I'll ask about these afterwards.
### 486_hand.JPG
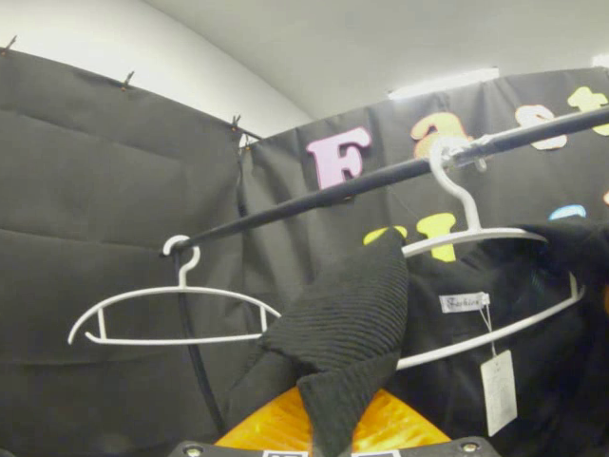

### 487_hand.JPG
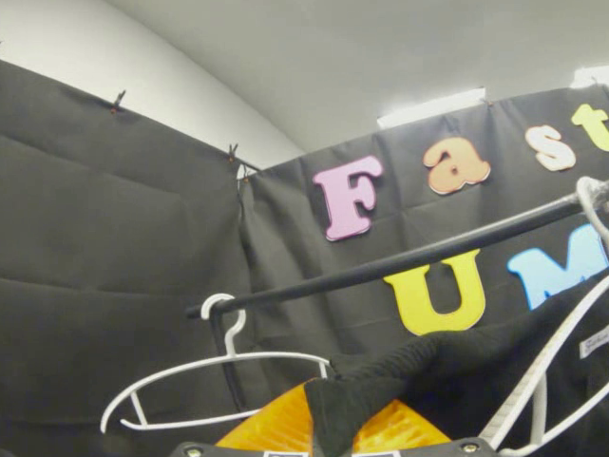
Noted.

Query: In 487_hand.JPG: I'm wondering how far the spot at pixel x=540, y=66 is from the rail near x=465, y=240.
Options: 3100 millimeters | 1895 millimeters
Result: 3100 millimeters
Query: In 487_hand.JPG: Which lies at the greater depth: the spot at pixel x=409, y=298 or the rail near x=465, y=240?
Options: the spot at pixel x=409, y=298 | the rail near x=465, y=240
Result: the spot at pixel x=409, y=298
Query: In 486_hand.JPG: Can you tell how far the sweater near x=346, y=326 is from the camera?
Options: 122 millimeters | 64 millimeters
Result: 122 millimeters
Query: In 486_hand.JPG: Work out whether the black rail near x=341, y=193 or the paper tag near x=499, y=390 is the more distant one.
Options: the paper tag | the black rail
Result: the black rail
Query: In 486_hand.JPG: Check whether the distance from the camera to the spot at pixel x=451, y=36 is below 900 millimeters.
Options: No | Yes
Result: No
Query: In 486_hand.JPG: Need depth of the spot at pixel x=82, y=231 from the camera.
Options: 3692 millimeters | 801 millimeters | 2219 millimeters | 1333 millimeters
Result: 801 millimeters
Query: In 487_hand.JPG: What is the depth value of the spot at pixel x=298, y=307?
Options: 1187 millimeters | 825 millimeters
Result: 1187 millimeters
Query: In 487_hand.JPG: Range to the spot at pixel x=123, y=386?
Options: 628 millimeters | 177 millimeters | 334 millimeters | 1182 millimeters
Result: 628 millimeters
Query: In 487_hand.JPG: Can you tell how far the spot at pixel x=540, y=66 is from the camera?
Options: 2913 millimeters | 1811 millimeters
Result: 1811 millimeters
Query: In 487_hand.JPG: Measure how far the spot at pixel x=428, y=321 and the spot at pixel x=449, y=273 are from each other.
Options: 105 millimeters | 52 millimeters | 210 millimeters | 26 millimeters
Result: 210 millimeters
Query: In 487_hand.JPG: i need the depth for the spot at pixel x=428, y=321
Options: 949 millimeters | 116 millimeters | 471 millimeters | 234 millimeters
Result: 949 millimeters
